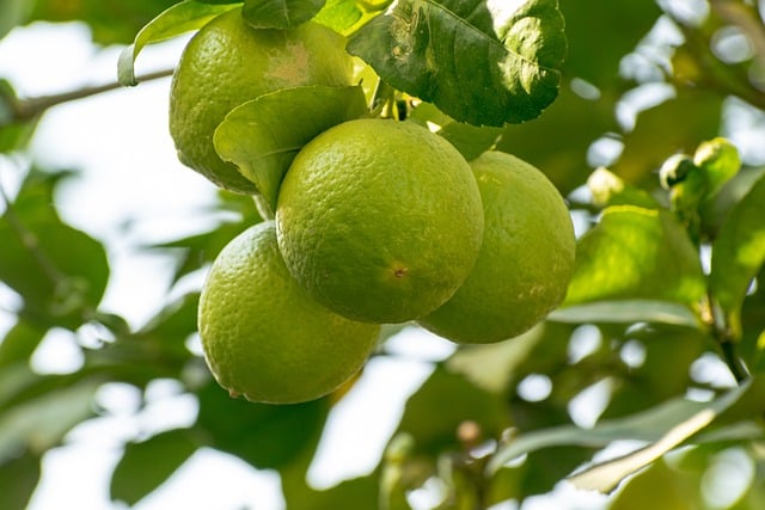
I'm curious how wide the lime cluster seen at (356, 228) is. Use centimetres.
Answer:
12.1 cm.
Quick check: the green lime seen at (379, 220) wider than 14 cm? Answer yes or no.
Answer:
No.
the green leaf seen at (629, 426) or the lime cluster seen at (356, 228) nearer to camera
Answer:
The lime cluster.
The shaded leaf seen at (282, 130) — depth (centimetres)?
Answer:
49.7 cm.
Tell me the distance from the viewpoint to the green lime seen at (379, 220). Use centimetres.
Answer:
47.3 cm.
